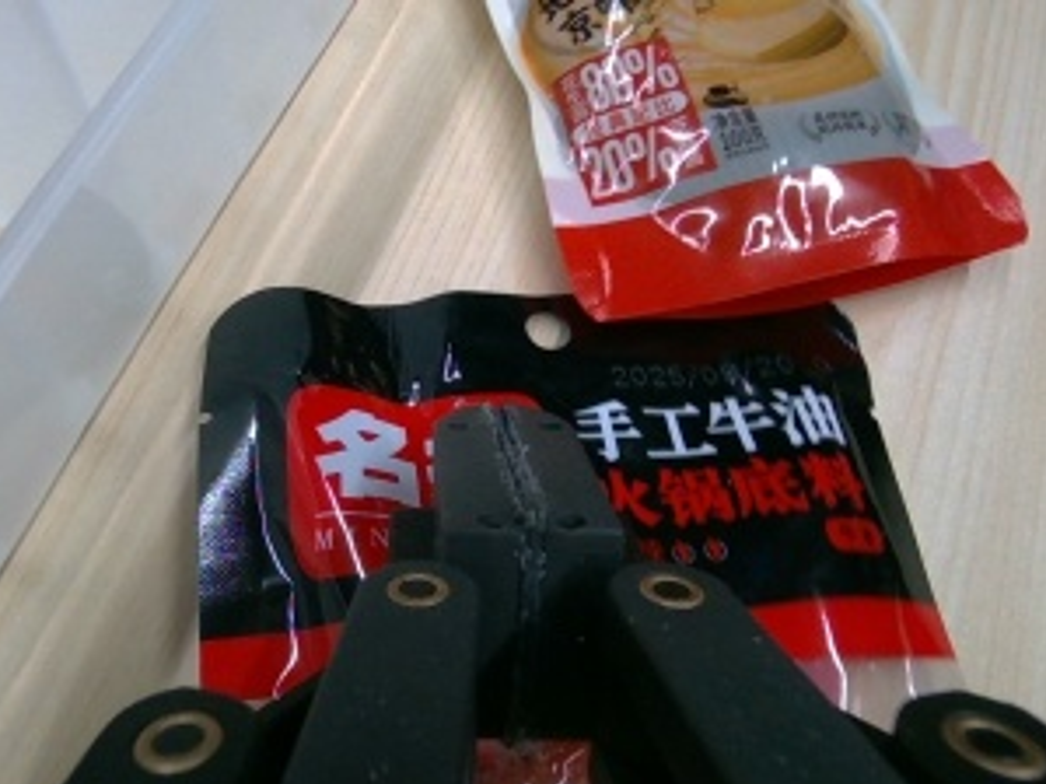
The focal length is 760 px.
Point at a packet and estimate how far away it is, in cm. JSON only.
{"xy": [767, 183], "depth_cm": 13.2}
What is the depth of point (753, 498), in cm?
11.6
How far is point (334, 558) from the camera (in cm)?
9.4
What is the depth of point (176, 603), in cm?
11.8
